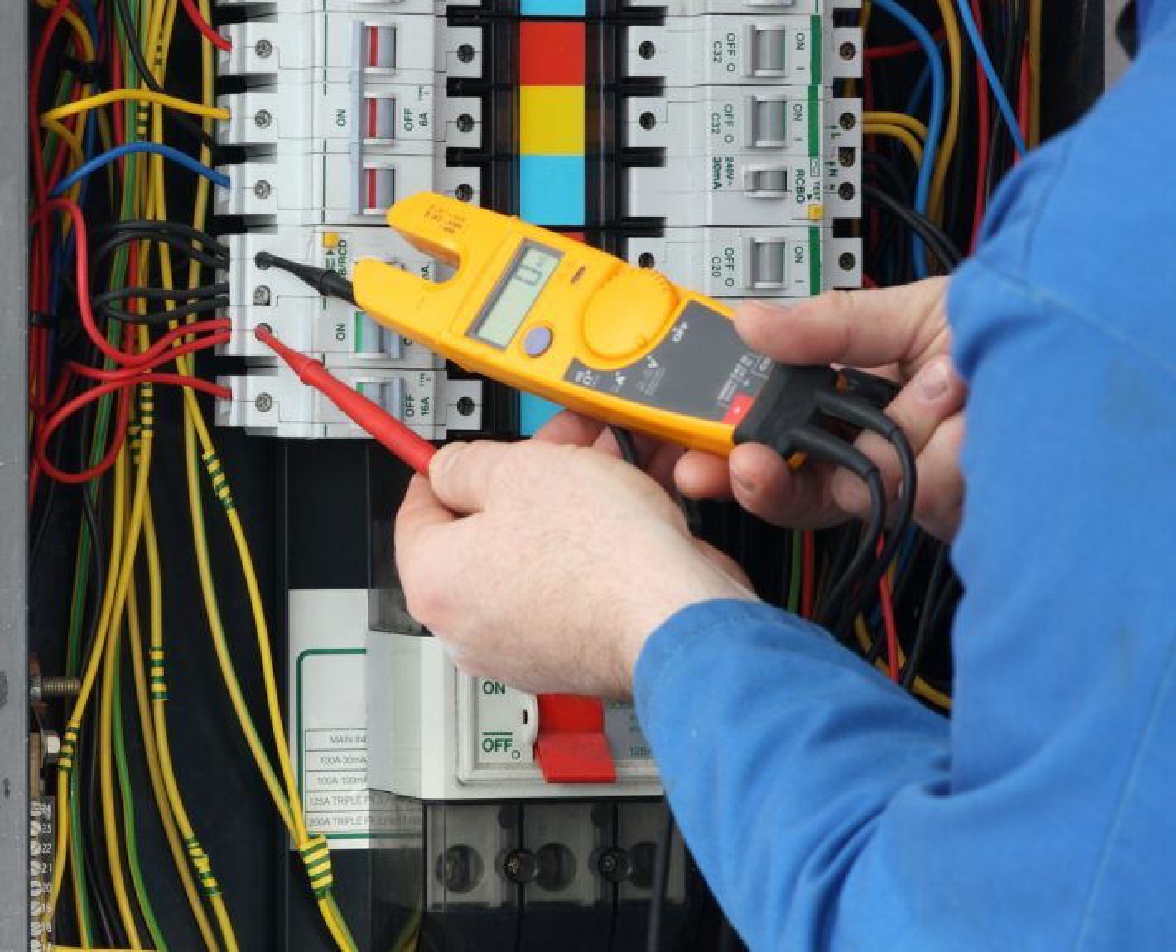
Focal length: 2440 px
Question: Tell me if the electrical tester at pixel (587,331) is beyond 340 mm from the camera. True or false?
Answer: True

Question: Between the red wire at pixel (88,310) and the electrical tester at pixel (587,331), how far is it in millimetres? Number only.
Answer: 179

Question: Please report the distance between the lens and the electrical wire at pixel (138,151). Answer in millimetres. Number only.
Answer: 800

